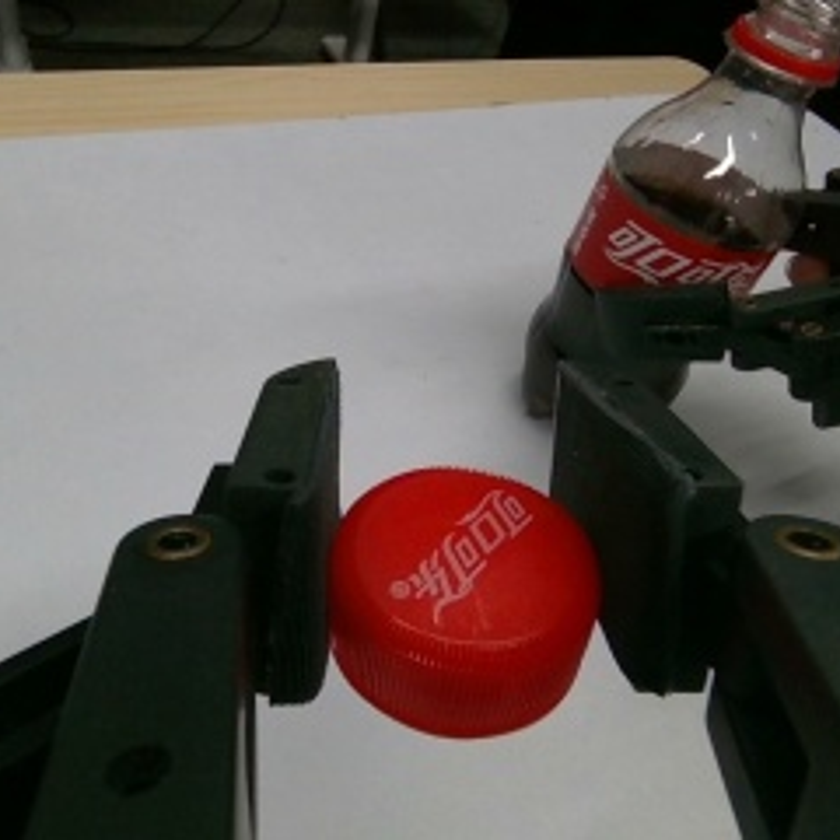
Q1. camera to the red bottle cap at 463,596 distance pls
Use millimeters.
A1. 81 millimeters

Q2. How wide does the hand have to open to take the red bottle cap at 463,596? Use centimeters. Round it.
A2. 3 centimeters

